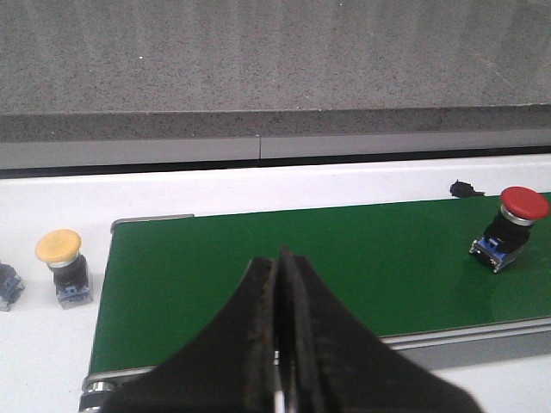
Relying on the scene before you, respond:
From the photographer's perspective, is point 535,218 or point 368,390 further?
point 535,218

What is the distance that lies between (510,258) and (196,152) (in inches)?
15.21

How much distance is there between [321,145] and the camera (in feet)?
1.939

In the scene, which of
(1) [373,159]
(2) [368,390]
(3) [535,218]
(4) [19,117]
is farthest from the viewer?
(1) [373,159]

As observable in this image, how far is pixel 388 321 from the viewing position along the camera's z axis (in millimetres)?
349

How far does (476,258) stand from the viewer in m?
0.399

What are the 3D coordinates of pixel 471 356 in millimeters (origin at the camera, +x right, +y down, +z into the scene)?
(182, 158, 397)

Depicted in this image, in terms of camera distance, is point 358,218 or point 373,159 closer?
point 358,218

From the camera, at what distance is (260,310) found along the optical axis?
0.083m

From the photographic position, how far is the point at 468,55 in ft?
2.249

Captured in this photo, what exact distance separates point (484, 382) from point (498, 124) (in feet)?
1.212

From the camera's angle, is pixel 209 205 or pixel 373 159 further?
pixel 373 159

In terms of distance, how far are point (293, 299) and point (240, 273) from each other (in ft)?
0.966

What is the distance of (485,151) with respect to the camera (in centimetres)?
65.3

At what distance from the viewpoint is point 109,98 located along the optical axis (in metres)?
0.529

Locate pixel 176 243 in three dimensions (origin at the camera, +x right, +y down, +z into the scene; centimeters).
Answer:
(-9.4, 5.3, 39.9)

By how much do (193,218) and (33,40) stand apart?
43.0 cm

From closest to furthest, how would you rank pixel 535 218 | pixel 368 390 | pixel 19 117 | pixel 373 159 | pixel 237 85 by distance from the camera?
pixel 368 390 → pixel 535 218 → pixel 19 117 → pixel 237 85 → pixel 373 159

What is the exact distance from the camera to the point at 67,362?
14.80 inches

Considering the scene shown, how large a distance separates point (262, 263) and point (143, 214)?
437mm

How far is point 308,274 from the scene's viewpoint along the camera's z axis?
0.102 m

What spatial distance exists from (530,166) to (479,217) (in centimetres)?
26.3

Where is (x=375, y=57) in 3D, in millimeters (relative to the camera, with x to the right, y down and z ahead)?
(155, -204, 663)
